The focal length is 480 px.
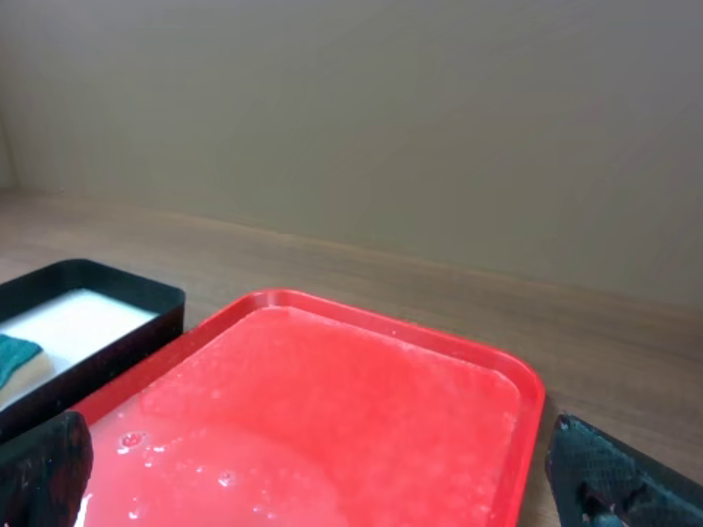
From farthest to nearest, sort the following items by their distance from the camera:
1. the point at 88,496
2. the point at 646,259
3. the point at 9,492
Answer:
the point at 646,259 > the point at 88,496 > the point at 9,492

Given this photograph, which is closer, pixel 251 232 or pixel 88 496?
pixel 88 496

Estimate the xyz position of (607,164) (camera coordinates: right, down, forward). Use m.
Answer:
(0.270, -0.105, 0.520)

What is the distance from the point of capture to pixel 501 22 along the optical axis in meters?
0.50

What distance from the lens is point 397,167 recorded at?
0.60 m

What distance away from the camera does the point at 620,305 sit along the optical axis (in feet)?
1.79

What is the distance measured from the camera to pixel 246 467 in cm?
31.3

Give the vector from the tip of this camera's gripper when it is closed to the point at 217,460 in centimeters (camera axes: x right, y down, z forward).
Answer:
(-8.4, 9.9, 22.1)

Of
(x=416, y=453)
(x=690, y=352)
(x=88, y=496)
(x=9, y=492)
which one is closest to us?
(x=9, y=492)

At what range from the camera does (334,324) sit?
48.0 cm

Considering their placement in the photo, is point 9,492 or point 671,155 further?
point 671,155

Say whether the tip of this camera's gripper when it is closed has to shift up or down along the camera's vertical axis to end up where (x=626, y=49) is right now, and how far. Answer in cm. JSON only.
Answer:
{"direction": "up", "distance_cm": 24.3}

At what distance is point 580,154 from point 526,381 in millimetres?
270

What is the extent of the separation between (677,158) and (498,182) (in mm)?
171

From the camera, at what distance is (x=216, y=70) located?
64.6 centimetres

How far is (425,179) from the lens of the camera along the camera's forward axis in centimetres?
59.6

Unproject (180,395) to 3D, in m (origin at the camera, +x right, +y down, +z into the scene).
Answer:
(-0.136, 0.106, 0.370)

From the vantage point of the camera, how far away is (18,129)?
0.84 metres

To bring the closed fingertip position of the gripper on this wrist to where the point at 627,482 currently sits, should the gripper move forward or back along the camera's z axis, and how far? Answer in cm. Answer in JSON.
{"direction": "back", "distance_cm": 2.0}

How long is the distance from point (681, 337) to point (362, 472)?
368mm

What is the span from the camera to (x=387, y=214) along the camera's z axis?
24.95 inches

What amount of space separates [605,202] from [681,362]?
17.9 cm

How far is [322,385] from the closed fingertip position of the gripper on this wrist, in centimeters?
30.7

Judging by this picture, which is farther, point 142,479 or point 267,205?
point 267,205

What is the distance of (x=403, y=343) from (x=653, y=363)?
0.742 ft

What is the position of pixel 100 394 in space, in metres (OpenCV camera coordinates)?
(-0.190, 0.099, 0.346)

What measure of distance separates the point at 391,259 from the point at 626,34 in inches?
13.45
